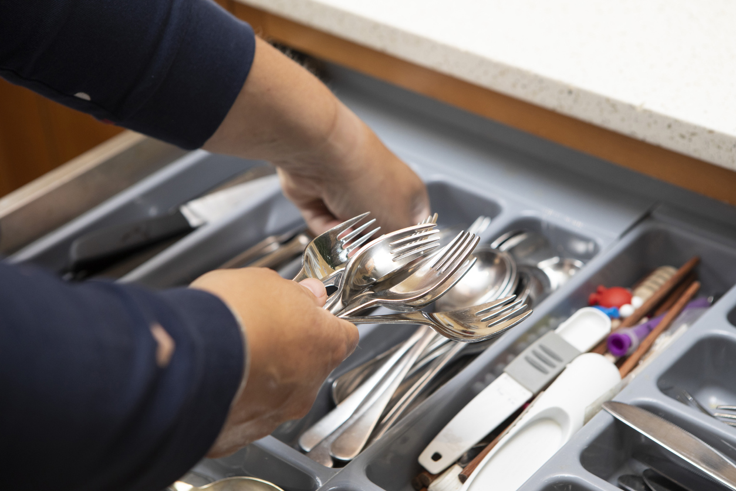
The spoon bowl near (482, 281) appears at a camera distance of 66.0 centimeters.
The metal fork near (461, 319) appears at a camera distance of 54.9 centimeters.
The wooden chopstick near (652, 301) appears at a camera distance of 64.7 centimeters.
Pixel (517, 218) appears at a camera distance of 71.8 centimeters.
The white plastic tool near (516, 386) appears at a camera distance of 59.1 centimeters.
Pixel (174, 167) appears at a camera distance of 79.6 centimeters.
